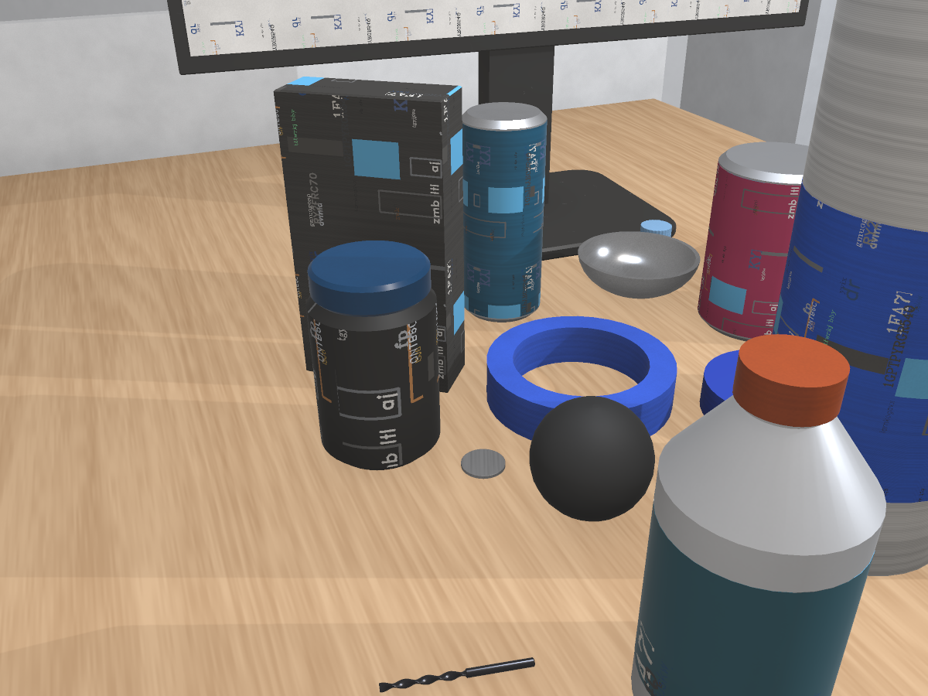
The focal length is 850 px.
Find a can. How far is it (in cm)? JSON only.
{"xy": [503, 209], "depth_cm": 52.3}
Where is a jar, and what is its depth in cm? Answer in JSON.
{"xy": [374, 353], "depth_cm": 38.9}
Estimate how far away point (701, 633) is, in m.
0.262
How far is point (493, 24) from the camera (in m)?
0.635
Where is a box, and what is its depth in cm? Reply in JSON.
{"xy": [377, 184], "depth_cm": 44.0}
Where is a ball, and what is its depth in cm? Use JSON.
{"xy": [591, 458], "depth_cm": 36.2}
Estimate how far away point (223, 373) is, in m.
0.513
